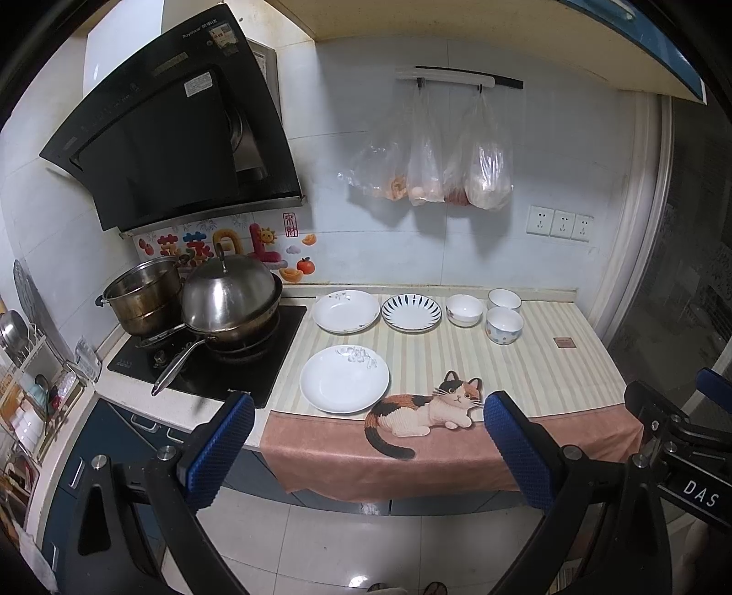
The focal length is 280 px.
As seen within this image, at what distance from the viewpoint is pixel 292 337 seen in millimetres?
824

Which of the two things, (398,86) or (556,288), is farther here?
(556,288)

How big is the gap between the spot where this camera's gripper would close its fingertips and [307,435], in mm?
502

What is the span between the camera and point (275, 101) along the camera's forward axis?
1.885 ft

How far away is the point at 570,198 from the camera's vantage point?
67.0 cm

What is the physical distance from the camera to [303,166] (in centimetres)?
72.4

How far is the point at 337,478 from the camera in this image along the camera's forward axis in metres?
0.549

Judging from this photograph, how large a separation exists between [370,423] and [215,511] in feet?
3.682

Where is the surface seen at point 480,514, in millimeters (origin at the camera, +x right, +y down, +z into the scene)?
(514, 923, 944)

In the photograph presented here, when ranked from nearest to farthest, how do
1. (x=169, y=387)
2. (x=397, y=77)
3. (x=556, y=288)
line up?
(x=397, y=77) → (x=169, y=387) → (x=556, y=288)

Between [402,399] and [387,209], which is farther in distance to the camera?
[387,209]

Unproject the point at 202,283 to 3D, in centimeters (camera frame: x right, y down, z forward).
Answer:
(-41.9, -6.7, 62.6)

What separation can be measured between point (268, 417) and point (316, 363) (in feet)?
0.631

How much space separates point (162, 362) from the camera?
0.703 metres

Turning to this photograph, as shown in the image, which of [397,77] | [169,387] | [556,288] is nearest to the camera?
[397,77]

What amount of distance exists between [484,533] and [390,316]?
41.89 inches

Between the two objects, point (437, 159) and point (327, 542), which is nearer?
point (437, 159)

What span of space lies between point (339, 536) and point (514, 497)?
74.5 cm

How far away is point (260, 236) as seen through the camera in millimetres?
880

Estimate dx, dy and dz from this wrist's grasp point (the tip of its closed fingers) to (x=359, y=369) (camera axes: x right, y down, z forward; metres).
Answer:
(-0.019, 0.116, 0.581)

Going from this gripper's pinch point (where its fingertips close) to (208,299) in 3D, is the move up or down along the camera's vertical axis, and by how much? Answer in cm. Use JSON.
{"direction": "up", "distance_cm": 6.3}

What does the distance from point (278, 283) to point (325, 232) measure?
0.220 m

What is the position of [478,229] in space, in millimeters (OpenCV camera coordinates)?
(343, -250, 792)

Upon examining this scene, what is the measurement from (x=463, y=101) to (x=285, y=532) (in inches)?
67.12

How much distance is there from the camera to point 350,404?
621 millimetres

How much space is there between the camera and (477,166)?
1.882 feet

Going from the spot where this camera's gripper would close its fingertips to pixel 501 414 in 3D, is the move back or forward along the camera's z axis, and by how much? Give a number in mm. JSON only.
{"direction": "back", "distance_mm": 32}
